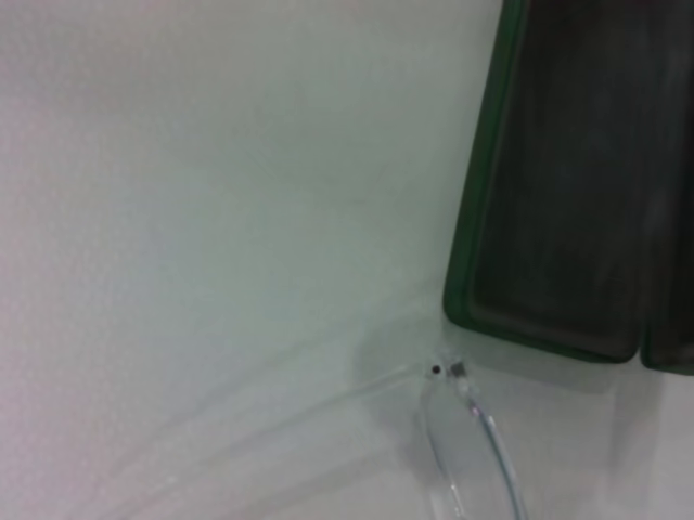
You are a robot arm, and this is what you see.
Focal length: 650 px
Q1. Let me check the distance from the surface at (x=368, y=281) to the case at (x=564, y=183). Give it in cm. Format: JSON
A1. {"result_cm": 7.4}

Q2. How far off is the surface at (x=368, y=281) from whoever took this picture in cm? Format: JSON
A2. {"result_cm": 21.7}

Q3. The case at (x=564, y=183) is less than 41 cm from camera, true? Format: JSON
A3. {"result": true}

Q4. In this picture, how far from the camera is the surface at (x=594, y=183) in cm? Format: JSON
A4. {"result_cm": 22.4}

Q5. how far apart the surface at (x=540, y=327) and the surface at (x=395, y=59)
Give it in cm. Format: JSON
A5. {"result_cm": 10.3}

